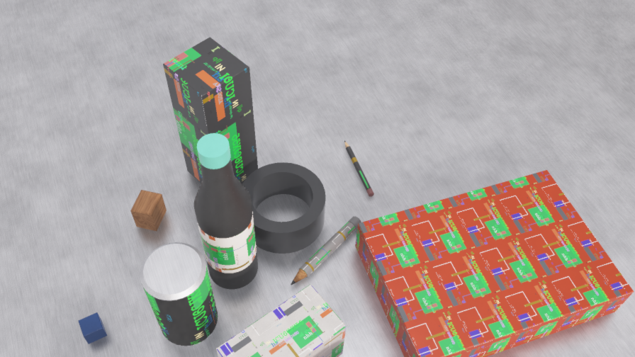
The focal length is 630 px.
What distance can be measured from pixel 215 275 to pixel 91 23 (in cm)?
54.2

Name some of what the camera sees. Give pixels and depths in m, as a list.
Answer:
- pencil (359, 170): 0.861 m
- marker (327, 249): 0.776 m
- can (180, 292): 0.618 m
- box (212, 104): 0.700 m

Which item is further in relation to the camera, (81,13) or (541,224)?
(81,13)

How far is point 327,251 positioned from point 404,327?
144mm

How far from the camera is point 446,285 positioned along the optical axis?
706mm

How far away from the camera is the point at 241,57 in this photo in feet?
3.29

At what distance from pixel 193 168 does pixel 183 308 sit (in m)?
0.25

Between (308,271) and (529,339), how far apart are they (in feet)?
0.86

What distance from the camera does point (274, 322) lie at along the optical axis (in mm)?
651

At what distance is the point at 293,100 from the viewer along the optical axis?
3.113 ft

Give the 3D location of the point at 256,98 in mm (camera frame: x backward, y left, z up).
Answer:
(-950, 92, 121)

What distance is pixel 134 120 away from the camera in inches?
36.08

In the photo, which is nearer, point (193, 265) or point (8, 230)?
point (193, 265)

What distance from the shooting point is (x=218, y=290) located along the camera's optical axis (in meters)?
0.76

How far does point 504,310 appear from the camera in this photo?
0.69 meters

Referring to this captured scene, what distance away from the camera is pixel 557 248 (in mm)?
739

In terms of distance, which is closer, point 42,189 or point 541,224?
point 541,224

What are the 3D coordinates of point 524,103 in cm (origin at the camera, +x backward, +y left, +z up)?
(-95.5, -31.3, 11.3)
